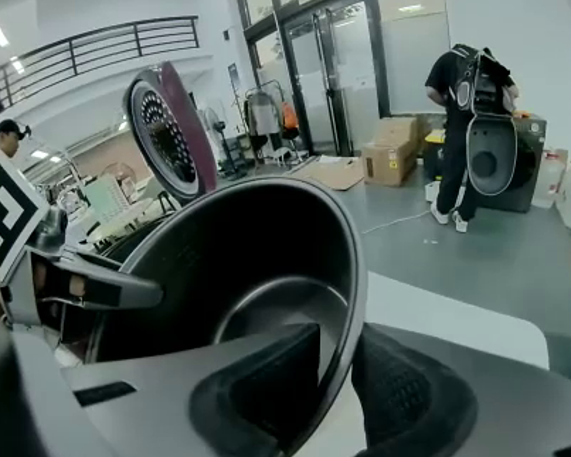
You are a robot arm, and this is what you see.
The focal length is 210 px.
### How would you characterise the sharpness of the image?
Somewhat soft and slightly blurry.

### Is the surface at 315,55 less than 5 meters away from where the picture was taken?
Yes.

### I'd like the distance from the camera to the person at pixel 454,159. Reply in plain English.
The depth of the person at pixel 454,159 is 1.08 meters.

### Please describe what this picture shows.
A gripper with two dark fingers is holding or touching the rim of a dark, open pot in a large indoor room, with people, cardboard boxes and glass doors in the background.

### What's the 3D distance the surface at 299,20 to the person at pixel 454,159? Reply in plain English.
The distance of the surface at 299,20 from the person at pixel 454,159 is about 3.27 meters.

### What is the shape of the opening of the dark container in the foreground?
Round.

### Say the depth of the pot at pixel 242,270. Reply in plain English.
From the viewpoint of this photo, the pot at pixel 242,270 is 0.23 meters away.

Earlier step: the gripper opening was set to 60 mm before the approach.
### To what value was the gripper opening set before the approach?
The gripper opening was set to 60 mm.

